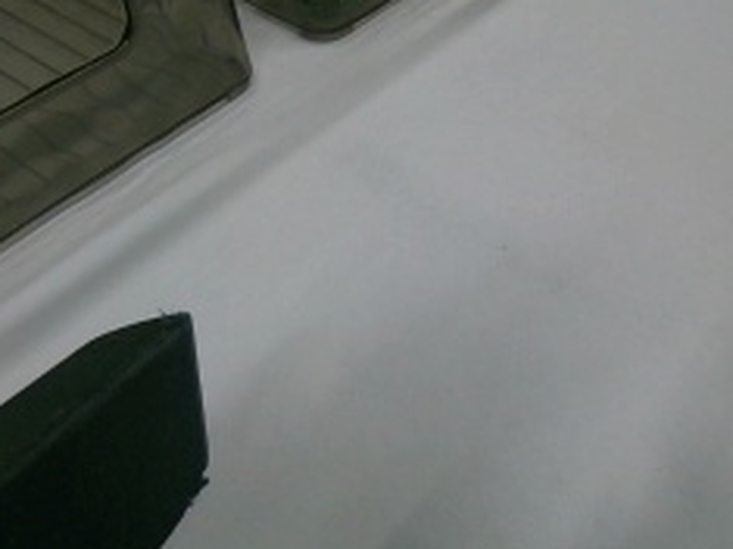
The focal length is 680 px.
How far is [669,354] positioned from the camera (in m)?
0.148

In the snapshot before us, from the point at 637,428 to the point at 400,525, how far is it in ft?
0.177

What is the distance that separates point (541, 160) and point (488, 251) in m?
0.038

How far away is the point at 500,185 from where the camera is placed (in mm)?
187

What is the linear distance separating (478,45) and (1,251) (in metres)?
0.154

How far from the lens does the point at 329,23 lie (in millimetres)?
230

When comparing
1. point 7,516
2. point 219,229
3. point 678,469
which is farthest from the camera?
point 219,229

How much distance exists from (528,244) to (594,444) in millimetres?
57

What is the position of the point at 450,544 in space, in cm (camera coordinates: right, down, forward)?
(1.6, 5.2, 12.8)

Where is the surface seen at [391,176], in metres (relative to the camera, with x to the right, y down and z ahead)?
(0.008, -0.028, 0.193)

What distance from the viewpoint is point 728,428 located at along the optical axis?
5.32 inches

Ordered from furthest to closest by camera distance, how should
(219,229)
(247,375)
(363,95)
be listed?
1. (363,95)
2. (219,229)
3. (247,375)

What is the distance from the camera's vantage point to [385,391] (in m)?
0.151

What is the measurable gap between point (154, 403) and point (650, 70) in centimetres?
19.6

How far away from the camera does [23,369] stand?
0.540ft

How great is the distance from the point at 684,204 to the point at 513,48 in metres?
0.085

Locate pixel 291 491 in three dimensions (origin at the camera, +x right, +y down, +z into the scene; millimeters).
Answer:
(-15, 44, 139)

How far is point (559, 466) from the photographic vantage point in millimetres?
135

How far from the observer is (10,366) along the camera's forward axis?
16.6 cm

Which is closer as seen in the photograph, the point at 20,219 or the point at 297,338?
the point at 297,338

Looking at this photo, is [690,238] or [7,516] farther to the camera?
[690,238]

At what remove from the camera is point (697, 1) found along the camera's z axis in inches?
9.27

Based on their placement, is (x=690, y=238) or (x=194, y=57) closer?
(x=690, y=238)
